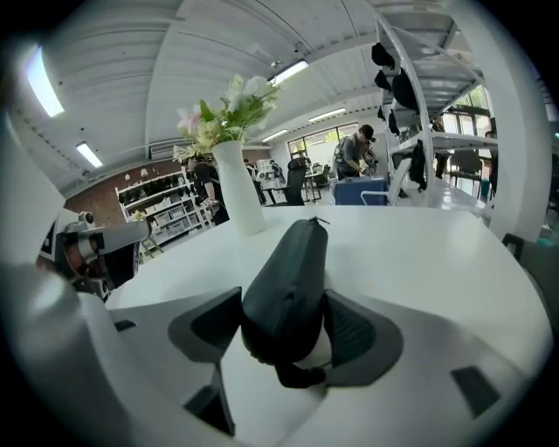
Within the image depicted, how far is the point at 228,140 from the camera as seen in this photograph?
0.257 meters

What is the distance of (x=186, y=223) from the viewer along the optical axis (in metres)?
3.347

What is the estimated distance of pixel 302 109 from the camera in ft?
10.963

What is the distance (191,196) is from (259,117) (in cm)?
413.8

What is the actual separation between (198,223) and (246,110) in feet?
13.838

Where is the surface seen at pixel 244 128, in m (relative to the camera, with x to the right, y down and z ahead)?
(-0.085, -0.215, 0.251)

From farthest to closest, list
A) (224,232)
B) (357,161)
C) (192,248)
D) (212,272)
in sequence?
(357,161), (224,232), (192,248), (212,272)

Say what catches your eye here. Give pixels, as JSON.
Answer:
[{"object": "pouch", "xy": [293, 271]}]

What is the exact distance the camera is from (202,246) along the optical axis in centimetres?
34.4

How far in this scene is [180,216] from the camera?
319.1 cm

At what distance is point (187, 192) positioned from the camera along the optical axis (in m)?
3.373

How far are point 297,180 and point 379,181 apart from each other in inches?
42.14

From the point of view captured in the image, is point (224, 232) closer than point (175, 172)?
Yes

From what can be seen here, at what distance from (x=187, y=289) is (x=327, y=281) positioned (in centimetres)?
23.0

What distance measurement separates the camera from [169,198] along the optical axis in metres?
2.949

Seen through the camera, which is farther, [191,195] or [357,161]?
[191,195]

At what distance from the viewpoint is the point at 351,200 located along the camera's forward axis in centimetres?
157.2

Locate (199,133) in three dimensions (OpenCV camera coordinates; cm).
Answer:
(-18.2, -20.2, 22.8)
